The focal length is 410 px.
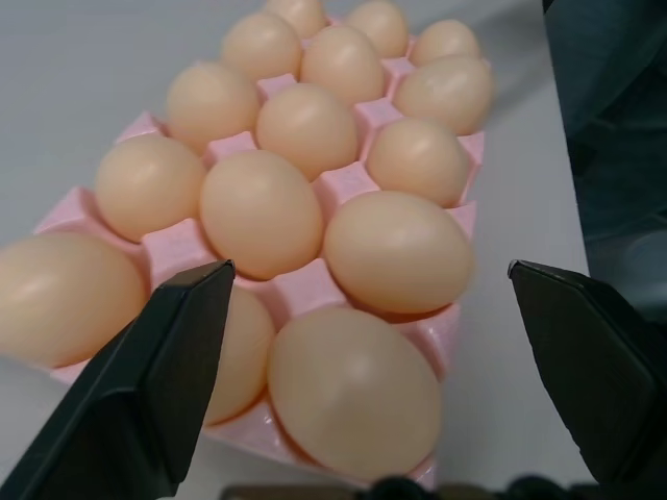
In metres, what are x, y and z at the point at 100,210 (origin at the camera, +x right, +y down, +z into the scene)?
(-0.079, -0.014, 0.138)

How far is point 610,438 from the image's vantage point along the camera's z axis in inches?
2.61

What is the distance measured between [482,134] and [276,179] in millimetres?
99

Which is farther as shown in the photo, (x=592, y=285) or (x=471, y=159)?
(x=471, y=159)

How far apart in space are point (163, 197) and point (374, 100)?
106mm

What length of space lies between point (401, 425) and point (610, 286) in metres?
0.06

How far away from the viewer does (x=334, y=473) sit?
4.02 inches

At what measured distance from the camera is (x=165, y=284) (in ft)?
0.25

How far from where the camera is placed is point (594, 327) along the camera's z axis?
0.231 ft

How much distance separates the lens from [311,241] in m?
0.13

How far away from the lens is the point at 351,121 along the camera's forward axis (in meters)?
0.16

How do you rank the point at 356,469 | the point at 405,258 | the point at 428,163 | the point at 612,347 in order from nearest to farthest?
1. the point at 612,347
2. the point at 356,469
3. the point at 405,258
4. the point at 428,163

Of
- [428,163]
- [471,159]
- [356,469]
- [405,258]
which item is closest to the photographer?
[356,469]

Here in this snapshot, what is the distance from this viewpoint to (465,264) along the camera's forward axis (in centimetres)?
12.5

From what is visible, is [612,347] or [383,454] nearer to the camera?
[612,347]

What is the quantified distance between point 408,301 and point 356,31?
137 millimetres

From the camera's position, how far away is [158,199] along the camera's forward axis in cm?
13.0

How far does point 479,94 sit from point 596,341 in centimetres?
13.6

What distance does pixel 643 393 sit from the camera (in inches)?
2.34

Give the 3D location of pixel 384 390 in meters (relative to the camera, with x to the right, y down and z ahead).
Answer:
(0.012, 0.033, 0.098)

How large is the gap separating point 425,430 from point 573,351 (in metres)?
0.04

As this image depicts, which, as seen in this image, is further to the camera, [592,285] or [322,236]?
[322,236]

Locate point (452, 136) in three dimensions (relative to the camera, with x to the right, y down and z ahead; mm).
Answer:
(45, -43, 154)
